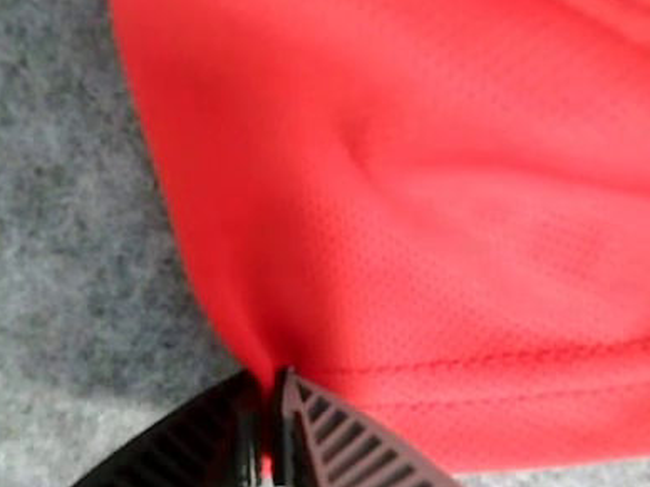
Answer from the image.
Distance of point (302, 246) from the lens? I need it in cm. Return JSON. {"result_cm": 12.6}
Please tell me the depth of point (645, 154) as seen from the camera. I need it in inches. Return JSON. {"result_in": 5.0}
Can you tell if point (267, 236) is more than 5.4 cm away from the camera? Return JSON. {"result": true}
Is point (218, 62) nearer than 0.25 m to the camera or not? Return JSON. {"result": true}
